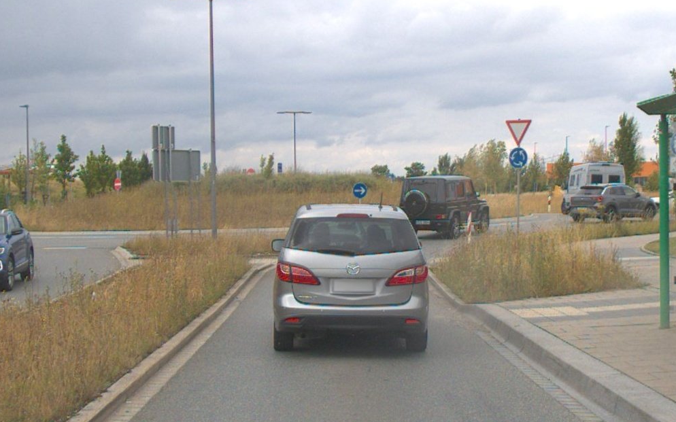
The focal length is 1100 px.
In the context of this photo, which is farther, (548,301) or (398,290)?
(548,301)

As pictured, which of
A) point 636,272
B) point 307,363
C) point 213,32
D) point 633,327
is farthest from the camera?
point 213,32

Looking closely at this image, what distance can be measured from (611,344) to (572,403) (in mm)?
2333

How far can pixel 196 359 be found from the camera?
1150 centimetres

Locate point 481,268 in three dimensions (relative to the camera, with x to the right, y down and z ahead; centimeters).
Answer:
(248, 94, 1900)

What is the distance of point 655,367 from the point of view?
9450mm

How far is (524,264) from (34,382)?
40.8 ft

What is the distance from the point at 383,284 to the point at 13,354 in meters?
3.98

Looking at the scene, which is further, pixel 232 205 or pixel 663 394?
pixel 232 205

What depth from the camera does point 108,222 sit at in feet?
144

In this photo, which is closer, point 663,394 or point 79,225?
point 663,394

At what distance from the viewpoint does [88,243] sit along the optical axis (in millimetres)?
37100

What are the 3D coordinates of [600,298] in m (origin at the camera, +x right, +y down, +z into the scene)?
(3.87, 1.24, 16.13)

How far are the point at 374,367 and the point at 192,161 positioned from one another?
879 inches

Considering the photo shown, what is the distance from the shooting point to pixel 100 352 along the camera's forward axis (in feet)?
30.4

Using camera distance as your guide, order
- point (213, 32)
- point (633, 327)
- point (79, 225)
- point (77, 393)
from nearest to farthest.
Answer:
point (77, 393) < point (633, 327) < point (213, 32) < point (79, 225)

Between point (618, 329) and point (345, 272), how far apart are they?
317 centimetres

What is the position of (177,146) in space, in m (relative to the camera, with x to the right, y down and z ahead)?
(-4.72, -1.81, 32.49)

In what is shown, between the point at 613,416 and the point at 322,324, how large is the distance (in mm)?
4017

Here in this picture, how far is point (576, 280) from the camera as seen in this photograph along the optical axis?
58.3 ft

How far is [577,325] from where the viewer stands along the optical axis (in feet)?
41.9

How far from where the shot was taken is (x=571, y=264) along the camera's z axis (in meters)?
18.3

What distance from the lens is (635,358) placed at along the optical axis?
10.00 m
